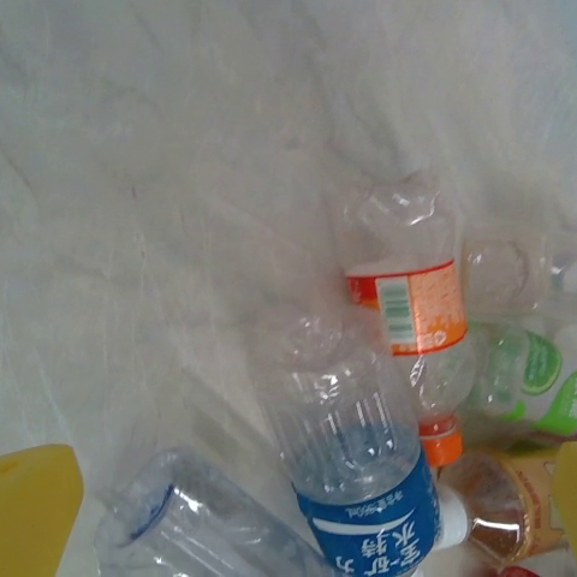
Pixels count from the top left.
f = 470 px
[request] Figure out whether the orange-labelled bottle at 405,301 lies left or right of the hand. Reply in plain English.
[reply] Pretty sure it's right.
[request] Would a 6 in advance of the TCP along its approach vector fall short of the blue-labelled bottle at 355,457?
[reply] No
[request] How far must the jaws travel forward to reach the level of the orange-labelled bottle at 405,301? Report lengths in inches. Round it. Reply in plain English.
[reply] About 5 in, forward only.
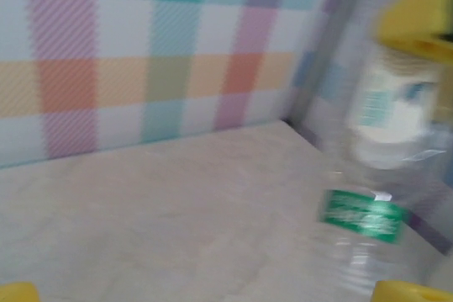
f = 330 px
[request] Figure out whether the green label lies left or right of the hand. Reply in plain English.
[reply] Pretty sure it's right.
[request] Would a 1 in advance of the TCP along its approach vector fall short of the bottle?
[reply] Yes
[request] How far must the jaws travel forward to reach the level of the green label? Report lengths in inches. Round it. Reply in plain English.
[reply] About 3 in, forward only.
